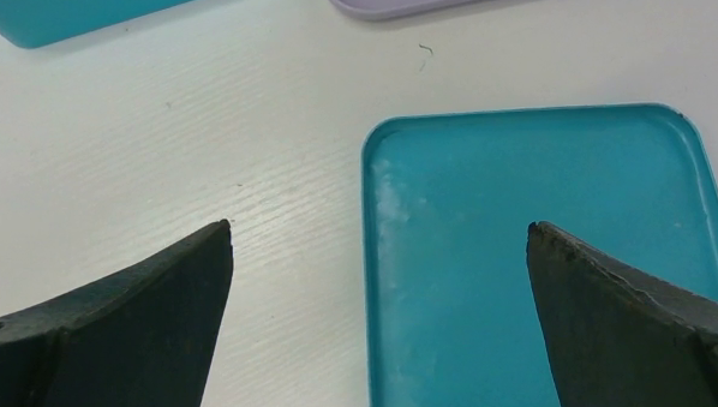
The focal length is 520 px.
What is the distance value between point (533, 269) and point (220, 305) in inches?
3.36

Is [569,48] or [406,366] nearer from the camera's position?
[406,366]

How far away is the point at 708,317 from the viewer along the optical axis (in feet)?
0.259

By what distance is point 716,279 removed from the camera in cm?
25.9

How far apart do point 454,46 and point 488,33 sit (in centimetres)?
2.2

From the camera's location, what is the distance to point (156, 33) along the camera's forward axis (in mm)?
328

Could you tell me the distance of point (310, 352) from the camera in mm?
272

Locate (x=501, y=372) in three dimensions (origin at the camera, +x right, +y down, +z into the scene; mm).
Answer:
(71, 84, 259)

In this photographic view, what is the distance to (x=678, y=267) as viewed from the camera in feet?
0.860

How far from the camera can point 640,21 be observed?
0.300 metres

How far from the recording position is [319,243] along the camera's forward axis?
286 millimetres

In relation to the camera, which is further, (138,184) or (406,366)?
(138,184)

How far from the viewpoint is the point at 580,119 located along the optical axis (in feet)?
0.939

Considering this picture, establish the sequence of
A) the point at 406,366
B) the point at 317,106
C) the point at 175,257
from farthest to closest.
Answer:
the point at 317,106 > the point at 406,366 > the point at 175,257

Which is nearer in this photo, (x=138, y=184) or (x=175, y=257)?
(x=175, y=257)

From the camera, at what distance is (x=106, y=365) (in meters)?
0.085

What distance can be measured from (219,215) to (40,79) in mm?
151

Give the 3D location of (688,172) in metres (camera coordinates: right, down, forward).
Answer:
(0.180, -0.017, 0.273)

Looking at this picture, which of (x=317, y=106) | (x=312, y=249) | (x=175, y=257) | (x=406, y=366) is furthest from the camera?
(x=317, y=106)

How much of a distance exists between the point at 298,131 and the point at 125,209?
4.22 inches

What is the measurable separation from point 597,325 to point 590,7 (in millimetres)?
268

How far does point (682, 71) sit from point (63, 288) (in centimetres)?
37.2

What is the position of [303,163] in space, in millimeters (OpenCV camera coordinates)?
(-31, -23, 298)
